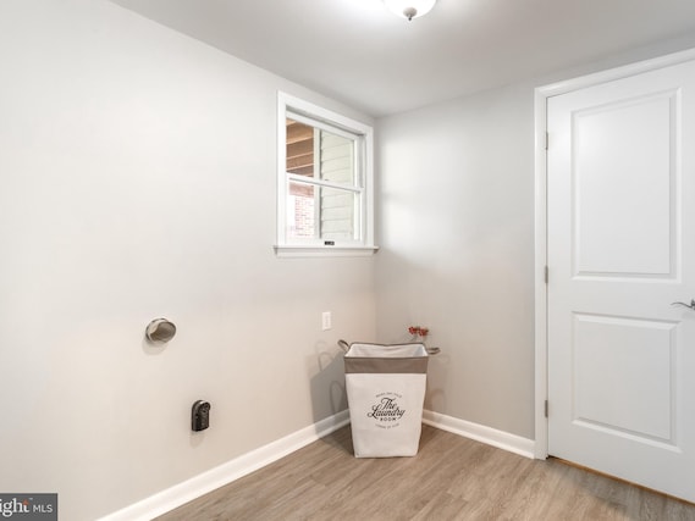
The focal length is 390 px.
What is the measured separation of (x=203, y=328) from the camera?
2.10 metres

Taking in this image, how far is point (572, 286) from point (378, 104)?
70.8 inches

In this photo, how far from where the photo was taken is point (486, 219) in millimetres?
2572

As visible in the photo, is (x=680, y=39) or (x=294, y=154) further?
(x=294, y=154)

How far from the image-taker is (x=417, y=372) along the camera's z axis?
2.40 metres

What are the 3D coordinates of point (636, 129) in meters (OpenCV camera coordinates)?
(1.53, -0.69, 2.01)

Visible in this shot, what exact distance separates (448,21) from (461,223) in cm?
127

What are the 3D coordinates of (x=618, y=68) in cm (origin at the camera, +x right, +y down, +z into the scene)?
(146, -103, 206)

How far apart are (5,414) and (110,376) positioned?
0.35m

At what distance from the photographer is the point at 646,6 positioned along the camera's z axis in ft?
5.43

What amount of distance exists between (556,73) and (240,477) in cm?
295

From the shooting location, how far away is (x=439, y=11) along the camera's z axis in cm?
172

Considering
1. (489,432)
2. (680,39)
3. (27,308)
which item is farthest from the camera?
(489,432)

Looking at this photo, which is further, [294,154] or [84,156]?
[294,154]

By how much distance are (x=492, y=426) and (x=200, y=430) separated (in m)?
1.80

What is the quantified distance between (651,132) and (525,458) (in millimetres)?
1979

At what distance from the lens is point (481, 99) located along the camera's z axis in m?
2.58

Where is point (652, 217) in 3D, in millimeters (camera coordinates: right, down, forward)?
(1588, -222, 1976)

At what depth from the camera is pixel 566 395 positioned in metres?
2.28

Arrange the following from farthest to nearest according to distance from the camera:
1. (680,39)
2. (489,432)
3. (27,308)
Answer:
1. (489,432)
2. (680,39)
3. (27,308)

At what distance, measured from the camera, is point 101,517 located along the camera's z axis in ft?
5.72

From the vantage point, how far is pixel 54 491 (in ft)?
5.33

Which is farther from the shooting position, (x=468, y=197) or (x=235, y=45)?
(x=468, y=197)
